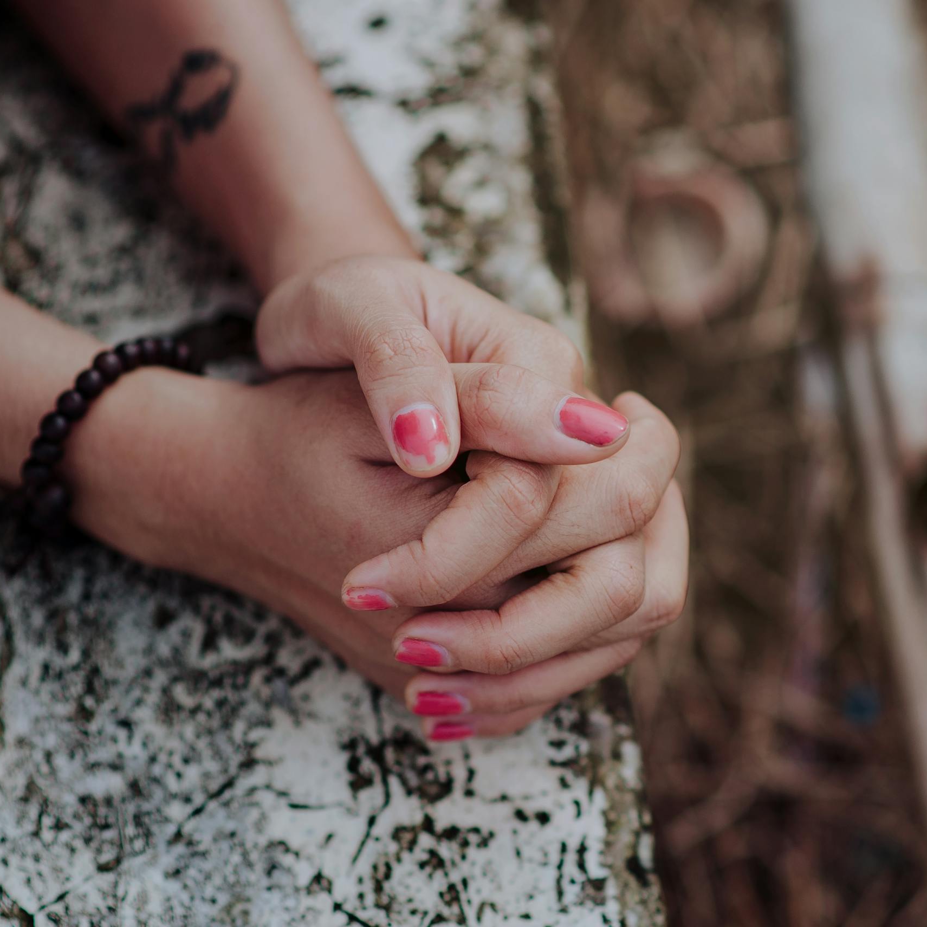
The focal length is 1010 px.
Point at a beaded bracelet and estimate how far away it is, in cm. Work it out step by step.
Location: (71, 408)
Edge pixels: (17, 515), (156, 337)
Apparent size = √((156 - 17)² + (515 - 337)²) = 226 px
Real size ≈ 5.6 cm
Depth = focal length · real size / apparent size = 1010 · 5.6 / 226 = 25.0 cm
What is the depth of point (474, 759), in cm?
26.1
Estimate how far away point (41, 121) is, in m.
0.317
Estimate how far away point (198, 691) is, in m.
0.268
